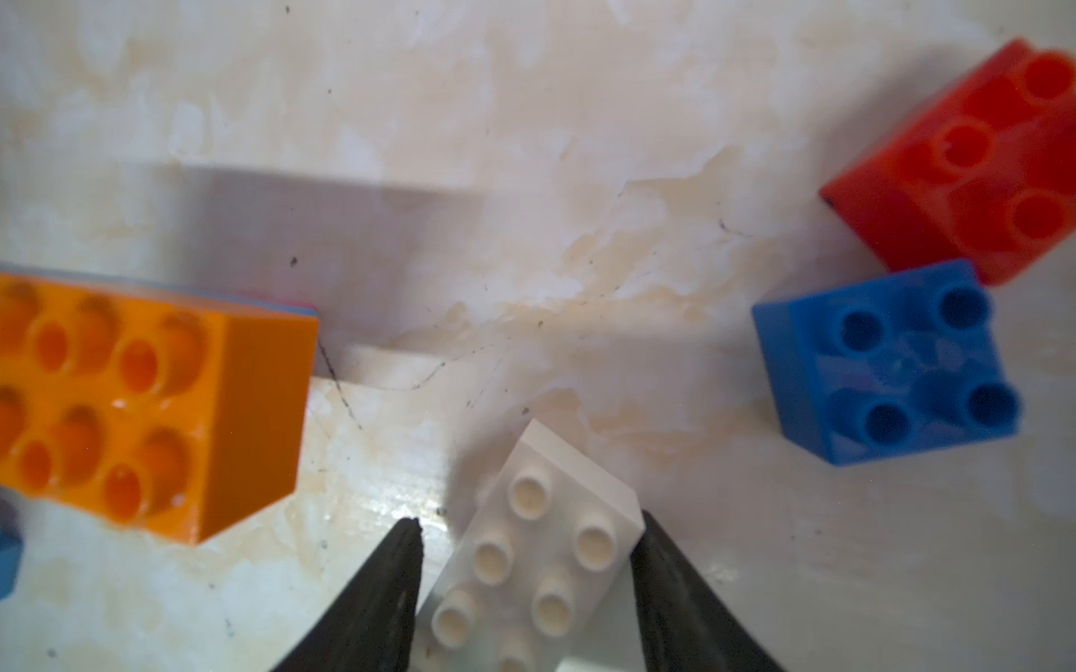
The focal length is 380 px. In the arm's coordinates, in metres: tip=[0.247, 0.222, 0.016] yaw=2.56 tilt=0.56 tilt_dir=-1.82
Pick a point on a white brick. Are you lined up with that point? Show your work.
White brick: pixel (541, 559)
Where the gripper would land: (528, 540)
Gap right in the picture ≈ 0.006 m
Gap up in the picture ≈ 0.002 m
Picture right, in the arm's axes = (cos(yaw), sin(yaw)) = (cos(2.56), sin(2.56)) = (-0.836, 0.549)
Picture up, in the arm's axes = (-sin(yaw), cos(yaw)) = (-0.549, -0.836)
Move = gap right × picture right + gap up × picture up = 0.006 × (-0.836, 0.549) + 0.002 × (-0.549, -0.836) = (-0.006, 0.002) m
New position = tip + move = (0.247, 0.222) + (-0.006, 0.002) = (0.241, 0.224) m
Distance to move = √((-0.006)² + 0.002²) = 0.006 m
Lined up (within 0.02 m)? 0.006 < 0.02, so yes
